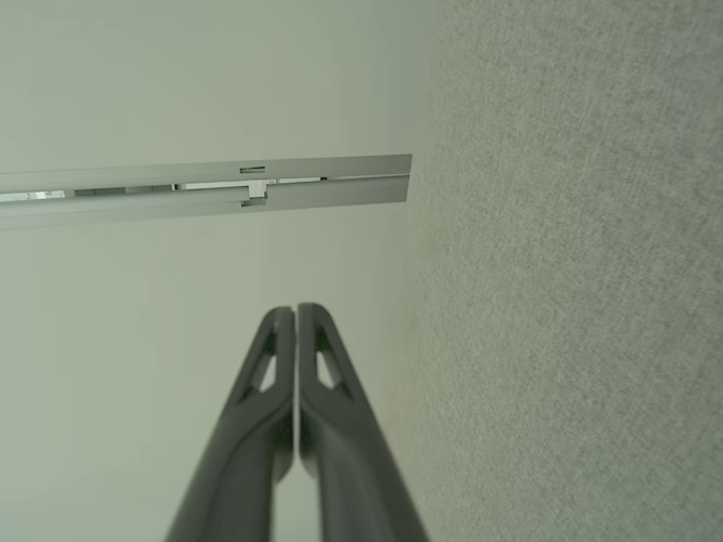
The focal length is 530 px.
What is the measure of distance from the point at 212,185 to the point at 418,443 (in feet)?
1.633

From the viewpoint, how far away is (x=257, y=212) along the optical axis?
0.782 m

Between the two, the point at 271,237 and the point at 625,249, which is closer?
the point at 625,249

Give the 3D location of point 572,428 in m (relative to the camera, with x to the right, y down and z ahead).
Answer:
(0.081, 0.062, 0.222)

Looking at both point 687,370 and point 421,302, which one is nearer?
point 687,370

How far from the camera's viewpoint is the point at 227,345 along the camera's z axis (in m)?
0.896

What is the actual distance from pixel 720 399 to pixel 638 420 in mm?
33

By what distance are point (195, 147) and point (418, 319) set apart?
1.511 ft

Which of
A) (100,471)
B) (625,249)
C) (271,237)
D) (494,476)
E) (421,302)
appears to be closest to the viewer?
(625,249)

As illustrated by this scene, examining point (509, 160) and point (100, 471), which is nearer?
point (509, 160)

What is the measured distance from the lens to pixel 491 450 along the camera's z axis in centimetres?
28.6

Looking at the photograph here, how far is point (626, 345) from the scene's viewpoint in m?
0.192

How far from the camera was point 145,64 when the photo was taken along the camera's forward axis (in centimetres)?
64.8

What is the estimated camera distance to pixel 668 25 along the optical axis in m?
0.169

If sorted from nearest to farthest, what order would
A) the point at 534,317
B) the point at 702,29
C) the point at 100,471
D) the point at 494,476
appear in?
the point at 702,29
the point at 534,317
the point at 494,476
the point at 100,471

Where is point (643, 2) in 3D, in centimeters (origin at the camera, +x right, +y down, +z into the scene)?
(8.5, -8.2, 17.7)

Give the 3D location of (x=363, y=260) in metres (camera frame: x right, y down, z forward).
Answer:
(0.002, -0.016, 0.859)

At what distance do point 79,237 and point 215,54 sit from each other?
33.6 centimetres

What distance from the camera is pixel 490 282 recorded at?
0.280m

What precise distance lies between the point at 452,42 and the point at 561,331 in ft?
0.623

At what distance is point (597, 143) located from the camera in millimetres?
200

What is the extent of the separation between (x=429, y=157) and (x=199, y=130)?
43.8cm

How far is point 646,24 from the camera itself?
0.177m
